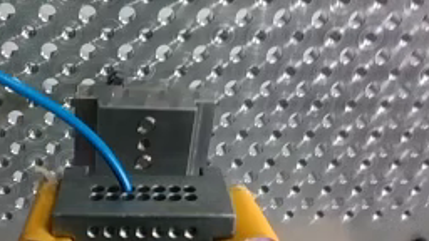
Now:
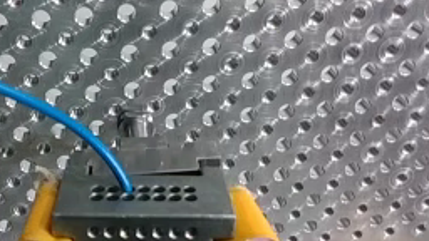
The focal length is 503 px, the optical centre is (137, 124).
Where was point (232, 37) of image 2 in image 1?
[225, 9]
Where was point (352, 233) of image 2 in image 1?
[315, 213]
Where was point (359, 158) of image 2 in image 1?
[329, 139]
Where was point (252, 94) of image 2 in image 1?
[238, 68]
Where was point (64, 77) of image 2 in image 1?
[61, 32]
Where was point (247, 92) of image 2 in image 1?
[233, 66]
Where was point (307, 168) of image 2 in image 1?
[280, 145]
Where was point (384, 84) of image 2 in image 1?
[360, 70]
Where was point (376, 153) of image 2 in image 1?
[345, 136]
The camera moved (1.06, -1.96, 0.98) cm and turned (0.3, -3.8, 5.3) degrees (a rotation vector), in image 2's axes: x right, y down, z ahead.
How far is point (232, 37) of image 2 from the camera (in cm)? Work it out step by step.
Match in image 1: (225, 9)
Lens distortion: small
With the camera's turn undone = (225, 9) rotated by (-0.3, 3.8, -5.3) degrees = (249, 1)
Disparity in y = 1 − 37 = -36 px
Pixels from centre = 1 − 124 = -123 px
Depth = (focal length × move down − pixels from centre × move ahead) ÷ disparity = (503 × (-1.96) − (-123) × 0.98) ÷ (-36) = (-985.88 − (-120.54)) ÷ (-36) = -865.34 ÷ (-36) = 24.0 cm
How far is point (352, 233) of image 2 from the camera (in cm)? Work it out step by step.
Match in image 1: (315, 213)
Lens distortion: small
With the camera's turn undone = (315, 213) rotated by (-0.3, 3.8, -5.3) degrees = (362, 199)
Disparity in y = 199 − 233 = -34 px
Pixels from centre = 199 − 124 = 75 px
Depth = (focal length × move down − pixels from centre × move ahead) ÷ disparity = (503 × (-1.96) − 75 × 0.98) ÷ (-34) = (-985.88 − 73.5) ÷ (-34) = -1059.38 ÷ (-34) = 31.2 cm
